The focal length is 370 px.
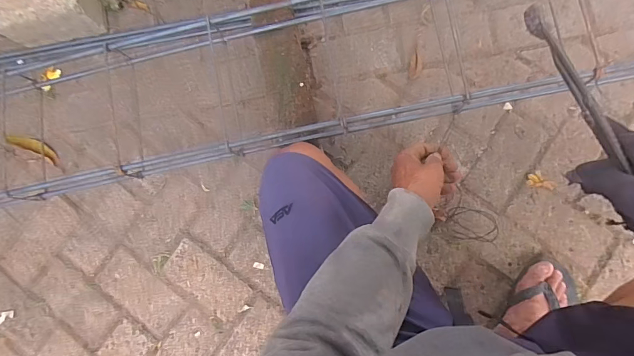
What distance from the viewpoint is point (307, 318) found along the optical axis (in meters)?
0.407

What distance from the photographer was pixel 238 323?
776mm

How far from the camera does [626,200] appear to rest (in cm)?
33.6

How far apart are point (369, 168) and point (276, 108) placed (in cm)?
24.8

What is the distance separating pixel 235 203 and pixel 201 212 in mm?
78

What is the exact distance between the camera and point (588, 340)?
1.530 feet

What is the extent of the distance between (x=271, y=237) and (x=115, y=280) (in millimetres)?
483

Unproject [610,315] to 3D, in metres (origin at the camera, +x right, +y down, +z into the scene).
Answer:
(0.365, 0.172, 0.454)

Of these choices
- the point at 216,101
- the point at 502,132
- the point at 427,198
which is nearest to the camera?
the point at 427,198

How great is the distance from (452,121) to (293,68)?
1.167 ft

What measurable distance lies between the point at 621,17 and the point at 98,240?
4.013 ft

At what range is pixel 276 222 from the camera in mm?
543

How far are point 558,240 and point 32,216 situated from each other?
112.5 centimetres

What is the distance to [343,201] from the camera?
1.722 ft

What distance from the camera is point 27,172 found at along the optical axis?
85.7 centimetres

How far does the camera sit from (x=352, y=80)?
2.699 ft

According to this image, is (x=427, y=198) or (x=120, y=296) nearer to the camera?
(x=427, y=198)

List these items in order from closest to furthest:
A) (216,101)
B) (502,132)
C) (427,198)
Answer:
(427,198) → (502,132) → (216,101)

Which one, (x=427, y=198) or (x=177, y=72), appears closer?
(x=427, y=198)

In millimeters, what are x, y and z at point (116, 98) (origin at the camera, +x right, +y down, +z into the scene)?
(-460, -183, 859)

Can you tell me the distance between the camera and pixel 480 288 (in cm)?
73.2

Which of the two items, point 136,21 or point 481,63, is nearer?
point 481,63

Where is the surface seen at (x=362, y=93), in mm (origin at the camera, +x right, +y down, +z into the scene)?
(101, -186, 819)
